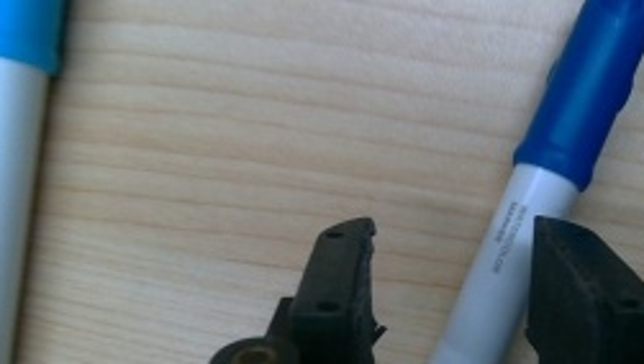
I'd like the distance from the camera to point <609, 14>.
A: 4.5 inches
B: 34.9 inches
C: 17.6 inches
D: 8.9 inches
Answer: A: 4.5 inches
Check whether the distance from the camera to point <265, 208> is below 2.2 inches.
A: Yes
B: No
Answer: B: No
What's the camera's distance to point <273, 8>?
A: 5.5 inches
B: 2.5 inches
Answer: A: 5.5 inches
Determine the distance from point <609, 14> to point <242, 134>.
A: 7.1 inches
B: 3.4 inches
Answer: B: 3.4 inches
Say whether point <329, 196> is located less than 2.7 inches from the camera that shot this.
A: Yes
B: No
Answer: B: No
